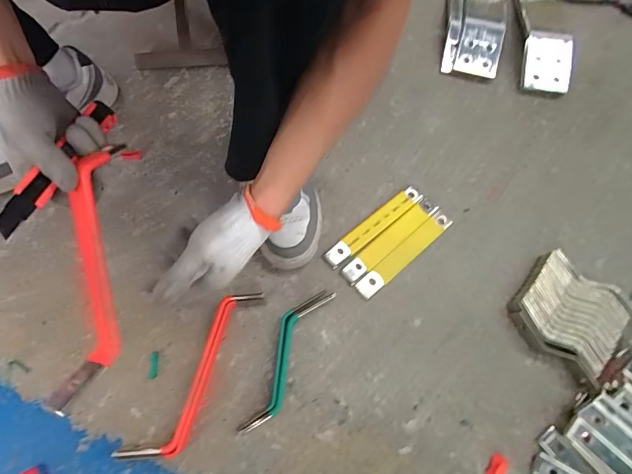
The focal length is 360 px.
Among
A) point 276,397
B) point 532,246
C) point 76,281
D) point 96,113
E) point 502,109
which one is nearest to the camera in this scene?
point 96,113

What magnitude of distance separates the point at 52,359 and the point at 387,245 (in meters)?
0.502

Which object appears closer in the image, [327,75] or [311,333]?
[327,75]

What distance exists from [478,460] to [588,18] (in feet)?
2.727

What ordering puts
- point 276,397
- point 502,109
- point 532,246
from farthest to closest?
point 502,109, point 532,246, point 276,397

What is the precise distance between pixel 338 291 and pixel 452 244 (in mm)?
191

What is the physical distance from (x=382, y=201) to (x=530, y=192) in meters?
0.235

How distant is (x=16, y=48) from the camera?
32.3 cm

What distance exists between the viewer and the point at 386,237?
1.834 ft

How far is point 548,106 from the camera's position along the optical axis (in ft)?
2.120

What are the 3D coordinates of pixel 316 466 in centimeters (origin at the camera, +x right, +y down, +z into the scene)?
(-0.2, 28.8, 46.8)

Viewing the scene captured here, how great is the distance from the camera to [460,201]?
0.593 m

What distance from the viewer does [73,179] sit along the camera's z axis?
312 millimetres

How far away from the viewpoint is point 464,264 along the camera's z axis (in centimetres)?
56.4

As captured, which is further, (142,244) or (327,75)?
(142,244)

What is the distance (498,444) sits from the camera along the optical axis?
494mm

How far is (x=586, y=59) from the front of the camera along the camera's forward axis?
0.732 metres

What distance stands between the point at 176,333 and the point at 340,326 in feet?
0.765

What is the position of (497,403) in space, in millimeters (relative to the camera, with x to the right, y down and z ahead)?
(236, 217, 507)

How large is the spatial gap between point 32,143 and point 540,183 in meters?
0.677

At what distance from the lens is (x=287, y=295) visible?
20.77 inches

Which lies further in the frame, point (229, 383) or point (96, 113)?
point (229, 383)

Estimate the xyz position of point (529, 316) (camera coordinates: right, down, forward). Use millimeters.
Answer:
(284, 106, 516)
